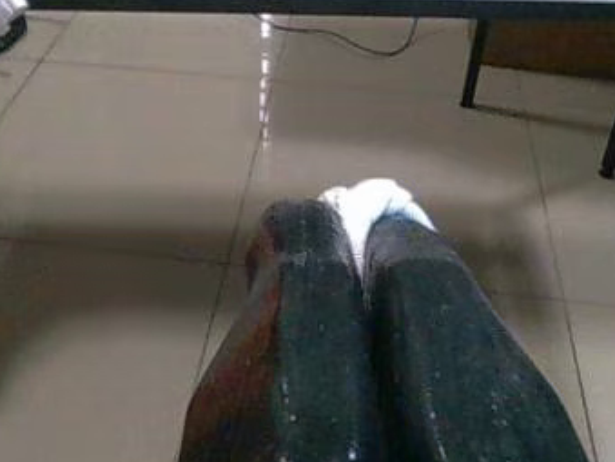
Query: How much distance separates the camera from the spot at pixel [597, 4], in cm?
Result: 46.2 centimeters.
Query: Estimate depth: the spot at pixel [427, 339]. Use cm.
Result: 6.9 centimeters.
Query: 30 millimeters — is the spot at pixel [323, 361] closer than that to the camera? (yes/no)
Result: No.
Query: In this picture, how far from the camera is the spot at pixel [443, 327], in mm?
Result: 70 millimeters.
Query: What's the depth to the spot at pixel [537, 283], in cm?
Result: 114.7 centimeters.
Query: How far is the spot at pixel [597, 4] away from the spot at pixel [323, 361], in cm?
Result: 46.5 centimeters.
